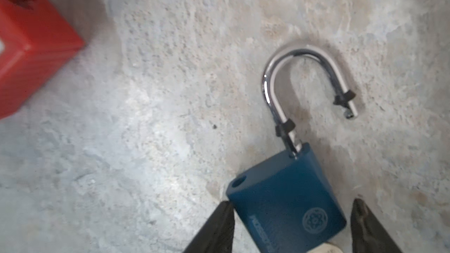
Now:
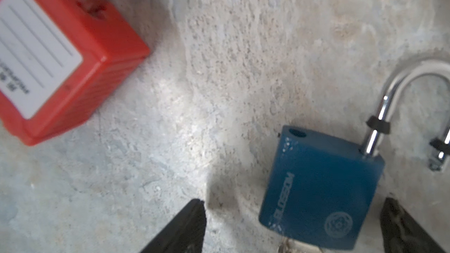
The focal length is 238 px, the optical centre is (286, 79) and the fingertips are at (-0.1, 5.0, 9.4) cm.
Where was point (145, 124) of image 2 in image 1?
[79, 117]
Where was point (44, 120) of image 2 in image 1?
out of view
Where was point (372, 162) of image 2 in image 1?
[303, 155]
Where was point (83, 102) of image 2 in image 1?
[5, 92]
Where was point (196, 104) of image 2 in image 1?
[132, 96]
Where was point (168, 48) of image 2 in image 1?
[103, 41]
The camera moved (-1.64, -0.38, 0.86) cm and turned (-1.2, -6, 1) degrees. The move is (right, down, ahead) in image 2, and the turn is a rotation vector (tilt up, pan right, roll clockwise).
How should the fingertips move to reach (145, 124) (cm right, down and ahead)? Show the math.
In image 1: (79, 117)
Lens distortion: small
With the camera's turn undone = (79, 117) rotated by (1.2, 6, -1) degrees = (120, 112)
Shift in x = 120 − 145 = -25 px
Pixels from centre = 120 − 286 = -166 px
Depth = (focal length × move right − pixels from centre × move ahead) ÷ shift = (238 × (-1.64) − (-166) × 0.86) ÷ (-25) = (-390.32 − (-142.76)) ÷ (-25) = -247.56 ÷ (-25) = 9.9 cm
Right of the camera ≈ -5.8 cm
Down from the camera ≈ 1.7 cm
Offset = (right, down, depth) − fingertips = (-5.8, 1.7, 9.9) − (-0.1, 5.0, 9.4) = (-5.7, -3.3, 0.5) cm
Between the fingers? no
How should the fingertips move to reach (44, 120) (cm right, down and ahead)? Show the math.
In image 1: out of view, so can't triangulate
Estimated depth ≈ 7.6 cm
Right of the camera = (x − centre x) × depth ÷ focal length = (44 − 286) × 7.6 ÷ 238 = -7.7 cm
Down from the camera = (y − centre y) × depth ÷ focal length = (120 − 79) × 7.6 ÷ 238 = 1.3 cm
Offset = (right, down, depth) − fingertips = (-7.7, 1.3, 7.6) − (-0.1, 5.0, 9.4) = (-7.6, -3.7, -1.8) cm
Between the fingers? no
